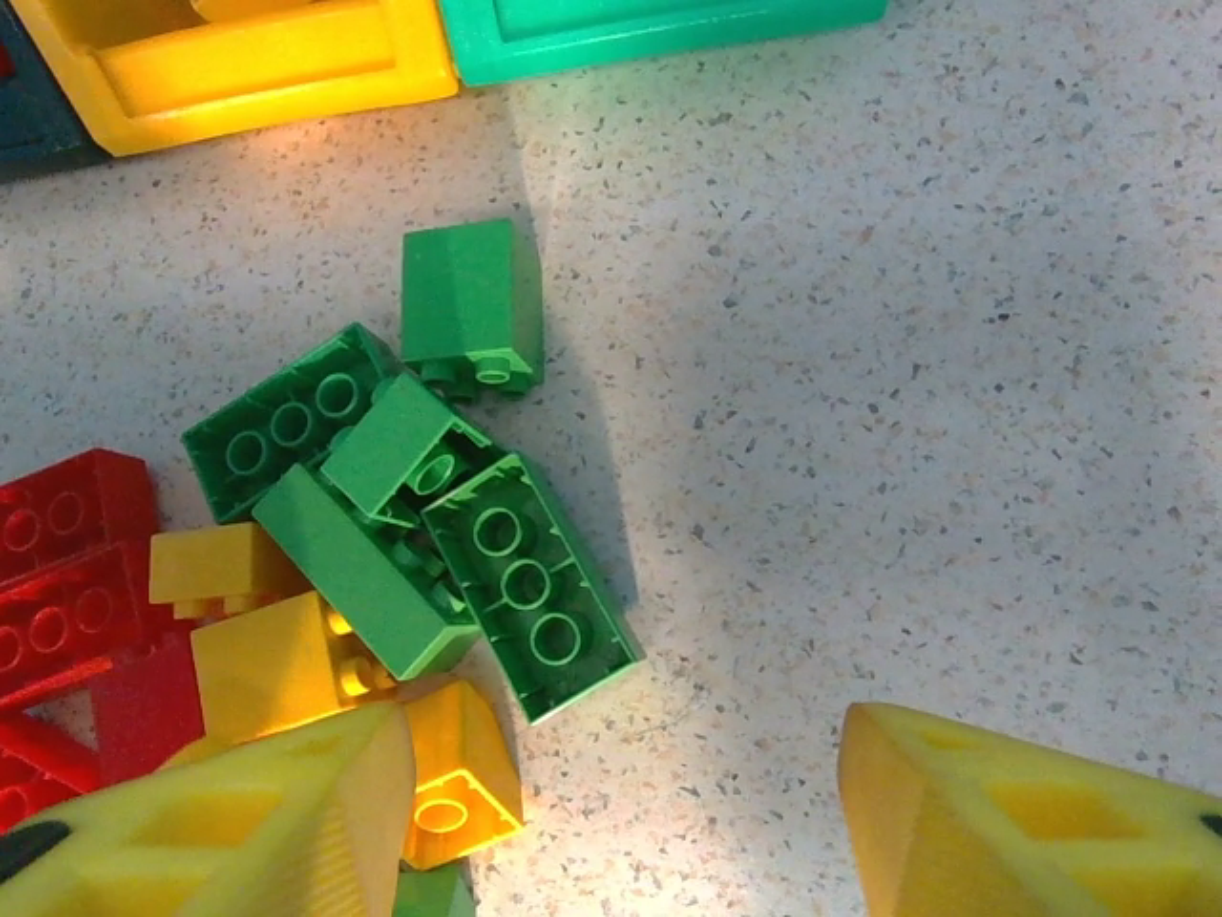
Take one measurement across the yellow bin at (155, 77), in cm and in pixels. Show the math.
Physical size ≈ 12.1 cm
Edges: (56, 77), (455, 77)
Size in pixels = 455 - 56 = 399 px
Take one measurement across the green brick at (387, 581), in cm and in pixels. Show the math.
Physical size ≈ 6.9 cm
Edges: (289, 470), (457, 660)
Size in pixels = sqrt((457 - 289)^2 + (660 - 470)^2) = 254 px
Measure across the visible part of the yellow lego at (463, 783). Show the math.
Physical size ≈ 4.5 cm
Edges: (463, 681), (463, 854)
Size in pixels = 854 - 681 = 173 px
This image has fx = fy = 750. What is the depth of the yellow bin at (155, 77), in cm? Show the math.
Distance = focal length * physical size / size in pixels = 750 * 12.1 / 399 = 22.7 cm
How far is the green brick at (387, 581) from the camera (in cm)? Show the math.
Distance = focal length * physical size / size in pixels = 750 * 6.9 / 254 = 20.4 cm
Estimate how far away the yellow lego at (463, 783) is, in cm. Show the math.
Distance = focal length * physical size / size in pixels = 750 * 4.5 / 173 = 19.5 cm
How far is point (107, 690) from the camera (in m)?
0.199
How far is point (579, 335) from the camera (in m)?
0.227
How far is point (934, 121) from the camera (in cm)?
21.8
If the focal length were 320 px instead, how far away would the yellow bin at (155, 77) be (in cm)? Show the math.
Distance = focal length * physical size / size in pixels = 320 * 12.1 / 399 = 9.7 cm
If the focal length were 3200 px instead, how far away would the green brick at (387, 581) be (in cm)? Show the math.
Distance = focal length * physical size / size in pixels = 3200 * 6.9 / 254 = 86.9 cm
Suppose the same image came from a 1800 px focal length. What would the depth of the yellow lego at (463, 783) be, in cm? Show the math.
Distance = focal length * physical size / size in pixels = 1800 * 4.5 / 173 = 46.8 cm
